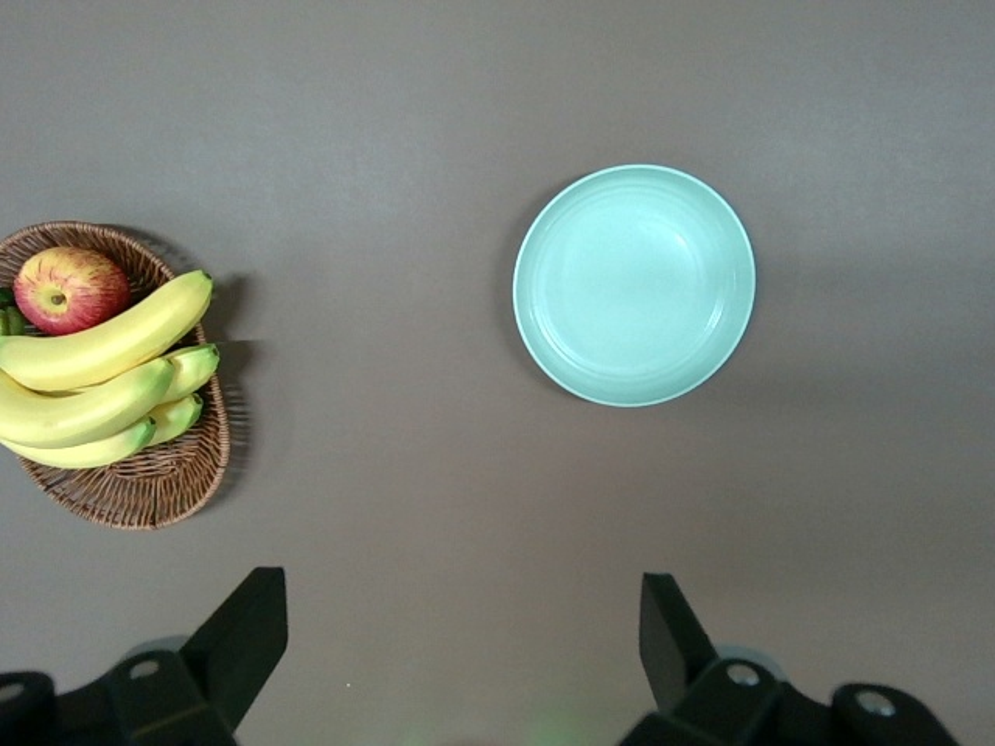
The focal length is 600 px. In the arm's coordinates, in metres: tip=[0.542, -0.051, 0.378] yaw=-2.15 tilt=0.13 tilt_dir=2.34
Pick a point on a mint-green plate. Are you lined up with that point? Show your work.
Mint-green plate: pixel (633, 271)
Spot straight below the gripper: (503, 356)
Offset right in the image ~ 0.111 m
Offset up in the image ~ 0.074 m
Image right, in the arm's axes = (cos(yaw), sin(yaw)) = (cos(-2.15), sin(-2.15)) = (-0.547, -0.837)
Image up, in the arm's axes = (-sin(yaw), cos(yaw)) = (0.837, -0.547)
Move = offset right * image right + offset up * image up = 0.111 * (-0.547, -0.837) + 0.074 * (0.837, -0.547) = (0.001, -0.133) m
Target = tip + move = (0.542, -0.051) + (0.001, -0.133) = (0.543, -0.184) m
Length of the move = sqrt(0.001**2 + (-0.133)**2) = 0.133 m
Lined up (within 0.02 m)? 0.133 >= 0.02, so no
